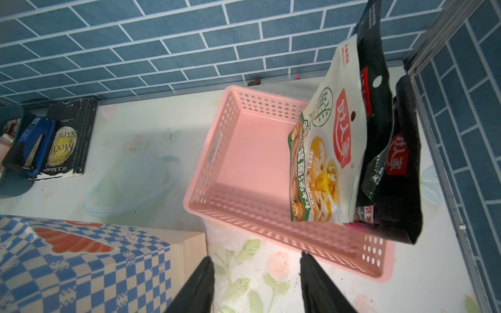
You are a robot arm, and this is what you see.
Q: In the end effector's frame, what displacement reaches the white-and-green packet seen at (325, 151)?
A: 8.6 cm right, 0.3 cm up, 13.4 cm forward
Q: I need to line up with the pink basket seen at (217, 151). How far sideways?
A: 8.0 cm left
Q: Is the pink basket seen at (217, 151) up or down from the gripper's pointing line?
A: Down
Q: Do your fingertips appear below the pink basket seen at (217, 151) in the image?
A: Yes
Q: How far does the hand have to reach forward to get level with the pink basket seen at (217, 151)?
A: Approx. 28.5 cm
